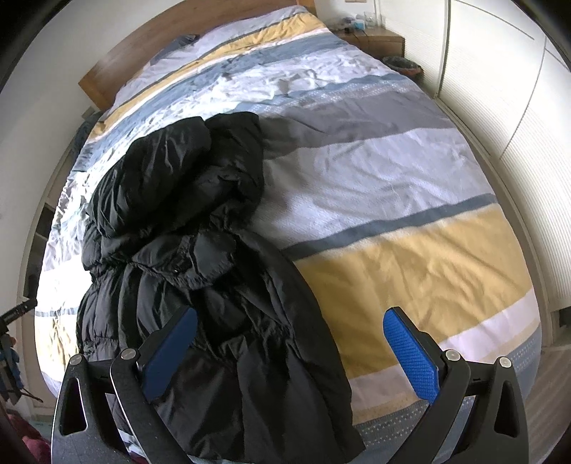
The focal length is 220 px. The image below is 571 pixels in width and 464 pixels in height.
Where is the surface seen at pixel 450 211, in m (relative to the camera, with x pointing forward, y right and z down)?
(0.283, 0.259, -0.053)

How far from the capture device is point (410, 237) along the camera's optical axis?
0.933 ft

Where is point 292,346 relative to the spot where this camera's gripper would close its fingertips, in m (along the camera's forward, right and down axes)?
(0.088, 0.000, 0.072)

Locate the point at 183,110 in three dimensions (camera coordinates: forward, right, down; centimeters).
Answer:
(60.7, -38.4, -48.0)

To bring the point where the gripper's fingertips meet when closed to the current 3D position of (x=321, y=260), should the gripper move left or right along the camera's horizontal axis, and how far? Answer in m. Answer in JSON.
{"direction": "right", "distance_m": 0.041}

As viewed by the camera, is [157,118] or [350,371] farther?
[157,118]

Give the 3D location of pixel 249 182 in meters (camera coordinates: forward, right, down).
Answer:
(0.307, -0.061, -0.090)

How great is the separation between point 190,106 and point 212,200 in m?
0.577

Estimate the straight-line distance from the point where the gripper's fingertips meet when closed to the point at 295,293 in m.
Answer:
0.112

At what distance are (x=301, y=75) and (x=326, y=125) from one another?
0.990 feet

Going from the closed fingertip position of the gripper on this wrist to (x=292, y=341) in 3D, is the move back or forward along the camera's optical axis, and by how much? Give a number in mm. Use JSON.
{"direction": "forward", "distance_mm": 89}

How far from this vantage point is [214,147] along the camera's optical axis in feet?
1.062

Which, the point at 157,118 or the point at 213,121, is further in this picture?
the point at 157,118

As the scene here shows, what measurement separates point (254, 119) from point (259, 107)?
4.44 inches

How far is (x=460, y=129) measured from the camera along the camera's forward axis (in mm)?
787

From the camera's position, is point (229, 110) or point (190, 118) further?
point (229, 110)

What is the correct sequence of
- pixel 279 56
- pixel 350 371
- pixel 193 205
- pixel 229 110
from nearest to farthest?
pixel 350 371, pixel 193 205, pixel 229 110, pixel 279 56

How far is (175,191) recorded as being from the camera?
30.6 cm

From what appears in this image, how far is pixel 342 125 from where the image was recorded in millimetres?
389

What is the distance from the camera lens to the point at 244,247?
11.11 inches

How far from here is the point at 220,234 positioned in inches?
11.51

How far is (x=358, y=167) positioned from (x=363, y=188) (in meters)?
0.045

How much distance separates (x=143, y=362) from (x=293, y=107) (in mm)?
529

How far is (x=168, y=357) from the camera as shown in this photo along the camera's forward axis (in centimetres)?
7.3

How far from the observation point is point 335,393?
0.604ft

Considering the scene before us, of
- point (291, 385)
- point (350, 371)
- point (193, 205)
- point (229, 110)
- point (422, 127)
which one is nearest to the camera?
point (291, 385)

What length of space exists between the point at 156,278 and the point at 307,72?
2.220 feet
